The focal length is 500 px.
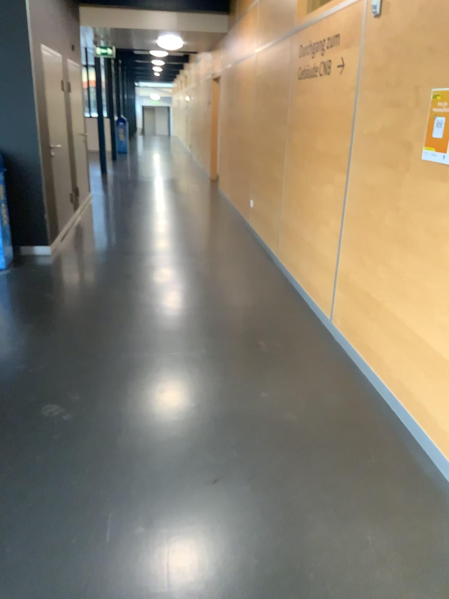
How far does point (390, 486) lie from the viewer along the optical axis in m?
2.06

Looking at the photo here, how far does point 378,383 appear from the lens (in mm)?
2721

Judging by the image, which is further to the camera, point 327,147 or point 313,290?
point 313,290

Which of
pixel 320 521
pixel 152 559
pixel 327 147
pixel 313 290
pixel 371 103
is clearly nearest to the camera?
pixel 152 559

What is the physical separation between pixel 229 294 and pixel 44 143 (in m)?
2.29

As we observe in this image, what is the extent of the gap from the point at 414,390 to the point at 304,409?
55cm

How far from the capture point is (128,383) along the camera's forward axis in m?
2.77

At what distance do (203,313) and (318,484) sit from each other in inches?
74.4

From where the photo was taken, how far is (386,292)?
2.61m

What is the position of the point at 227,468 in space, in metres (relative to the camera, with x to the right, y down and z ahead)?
(0.01, 0.74, 2.13)

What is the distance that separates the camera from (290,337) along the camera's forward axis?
11.2 ft

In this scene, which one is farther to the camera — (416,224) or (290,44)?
(290,44)

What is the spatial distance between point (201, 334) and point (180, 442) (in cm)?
118

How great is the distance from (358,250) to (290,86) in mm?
2547

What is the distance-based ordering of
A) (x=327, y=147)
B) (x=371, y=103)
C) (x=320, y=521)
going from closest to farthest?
1. (x=320, y=521)
2. (x=371, y=103)
3. (x=327, y=147)

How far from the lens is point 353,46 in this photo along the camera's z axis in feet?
9.69

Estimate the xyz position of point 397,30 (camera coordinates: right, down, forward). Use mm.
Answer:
(856, -1291, 2473)

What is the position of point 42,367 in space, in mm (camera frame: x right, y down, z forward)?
(-1048, 430, 2902)

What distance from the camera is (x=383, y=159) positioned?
2.61m

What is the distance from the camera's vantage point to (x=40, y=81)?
4523 millimetres

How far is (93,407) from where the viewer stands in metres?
2.54

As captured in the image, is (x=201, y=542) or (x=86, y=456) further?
(x=86, y=456)

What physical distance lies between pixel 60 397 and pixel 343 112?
93.5 inches
